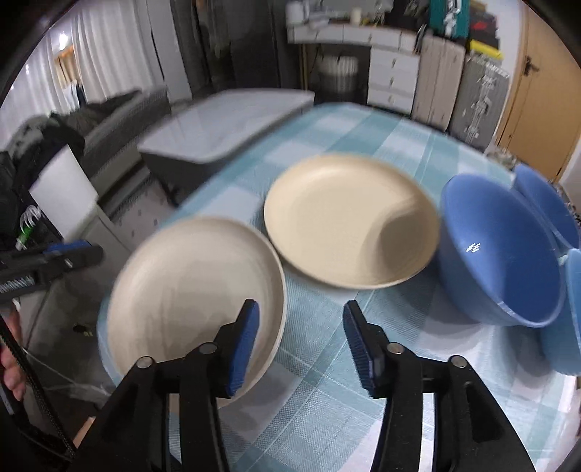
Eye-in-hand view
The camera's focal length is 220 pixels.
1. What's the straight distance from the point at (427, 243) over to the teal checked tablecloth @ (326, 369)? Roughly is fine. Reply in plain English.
Around 16 cm.
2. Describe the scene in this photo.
A table with a blue checked cover holds beige oval dishes and several blue round containers, with black gripper fingers reaching in from the bottom edge. Another gripper is partly visible at the left. Behind the table are drawers, suitcases and other household things.
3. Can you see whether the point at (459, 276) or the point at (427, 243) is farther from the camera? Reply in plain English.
The farther one is the point at (427, 243).
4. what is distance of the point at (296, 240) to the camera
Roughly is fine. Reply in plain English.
Maybe 23 cm.
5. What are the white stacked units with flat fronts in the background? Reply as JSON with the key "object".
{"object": "drawers"}
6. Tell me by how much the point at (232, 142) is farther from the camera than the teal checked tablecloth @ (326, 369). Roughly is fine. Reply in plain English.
About 38 cm further away.
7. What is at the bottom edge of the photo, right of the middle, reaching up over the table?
A black gripper finger
